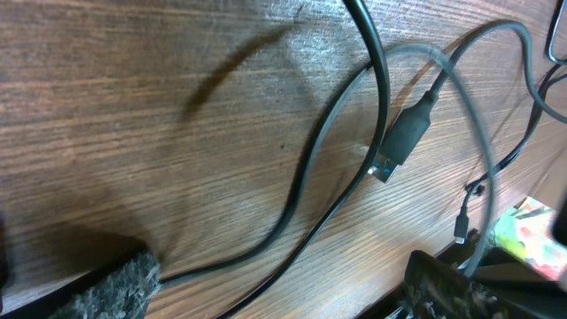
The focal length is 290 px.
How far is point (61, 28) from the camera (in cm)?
5.5
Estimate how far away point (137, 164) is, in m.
0.078
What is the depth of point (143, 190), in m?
0.084
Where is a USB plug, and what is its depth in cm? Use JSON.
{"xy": [412, 123], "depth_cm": 13.8}
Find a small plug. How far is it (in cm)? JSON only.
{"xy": [462, 222], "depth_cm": 28.7}
